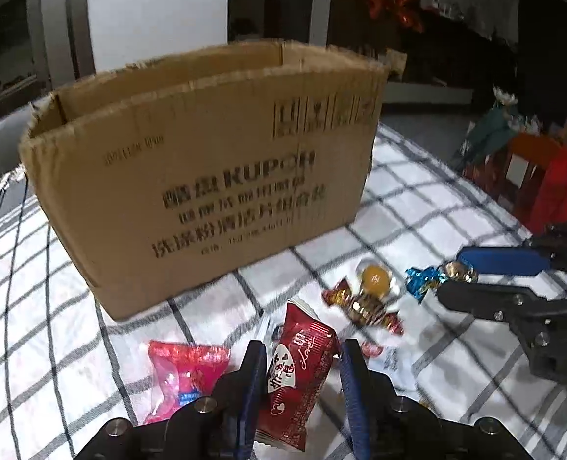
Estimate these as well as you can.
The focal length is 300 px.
is the spot at pixel 436,345 further away than 0.38 meters from cam
True or false? false
is the spot at pixel 210,171 further away than 0.23 meters from cam
True or false? false
is the spot at pixel 328,105 further away than 0.1 meters from cam
True or false? true
is the spot at pixel 269,312 further away than 0.4 meters from cam
True or false? false
is the spot at pixel 381,301 further away than 0.5 meters from cam
True or false? false
is the spot at pixel 316,303 further away than 0.48 meters from cam
True or false? false
